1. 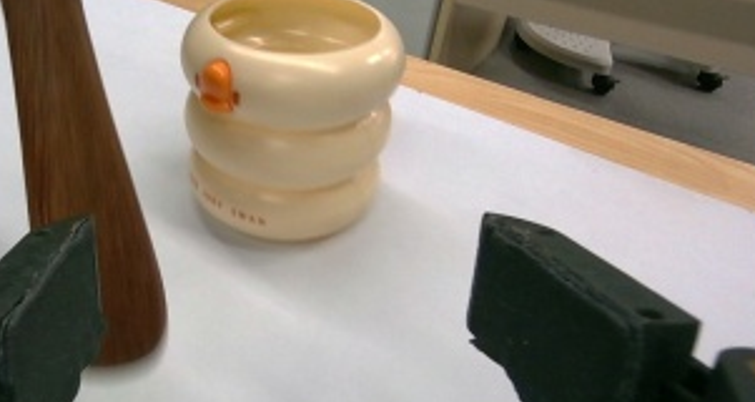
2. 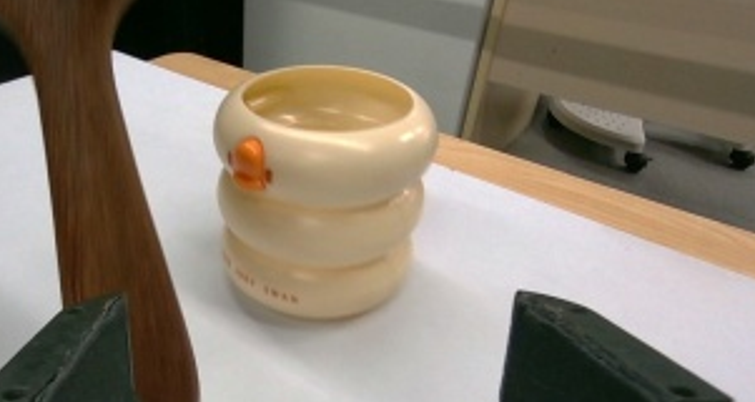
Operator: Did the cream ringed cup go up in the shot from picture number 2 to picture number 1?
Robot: Yes
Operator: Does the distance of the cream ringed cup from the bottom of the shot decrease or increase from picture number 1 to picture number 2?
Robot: Decrease
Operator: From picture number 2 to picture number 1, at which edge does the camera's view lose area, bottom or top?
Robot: Top
